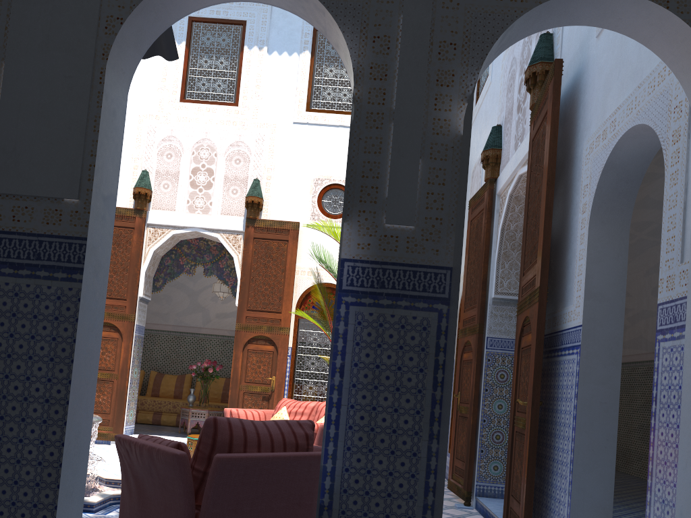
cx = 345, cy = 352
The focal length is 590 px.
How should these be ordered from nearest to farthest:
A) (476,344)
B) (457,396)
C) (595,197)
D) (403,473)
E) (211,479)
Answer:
(403,473), (211,479), (595,197), (476,344), (457,396)

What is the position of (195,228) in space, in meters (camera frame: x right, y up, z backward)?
(-1.62, 1.33, -6.37)

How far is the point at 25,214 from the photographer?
168 cm

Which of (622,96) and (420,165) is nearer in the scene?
(420,165)

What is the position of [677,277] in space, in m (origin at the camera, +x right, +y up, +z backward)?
(1.02, 0.23, -1.82)

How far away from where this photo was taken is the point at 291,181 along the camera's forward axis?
639 cm

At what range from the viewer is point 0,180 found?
1.68 m

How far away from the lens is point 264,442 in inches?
94.3

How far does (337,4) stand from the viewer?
1695mm

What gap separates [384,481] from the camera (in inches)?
63.6

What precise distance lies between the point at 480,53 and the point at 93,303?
50.4 inches

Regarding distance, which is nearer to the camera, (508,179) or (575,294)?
(575,294)

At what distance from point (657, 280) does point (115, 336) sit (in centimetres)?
598

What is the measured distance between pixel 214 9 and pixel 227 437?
19.6ft

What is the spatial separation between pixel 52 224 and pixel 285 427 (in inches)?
48.4

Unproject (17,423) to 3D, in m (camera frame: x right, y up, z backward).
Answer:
(-0.91, -0.20, -1.64)

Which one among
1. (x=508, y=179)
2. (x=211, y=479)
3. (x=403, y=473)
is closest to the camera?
(x=403, y=473)

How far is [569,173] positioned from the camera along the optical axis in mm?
2933

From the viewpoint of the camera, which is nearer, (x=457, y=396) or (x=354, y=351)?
(x=354, y=351)

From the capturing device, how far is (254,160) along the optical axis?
21.0 ft

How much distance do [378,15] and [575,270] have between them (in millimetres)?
1545

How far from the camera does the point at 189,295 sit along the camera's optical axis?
28.5 feet

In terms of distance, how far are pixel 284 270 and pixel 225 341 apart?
8.83 feet
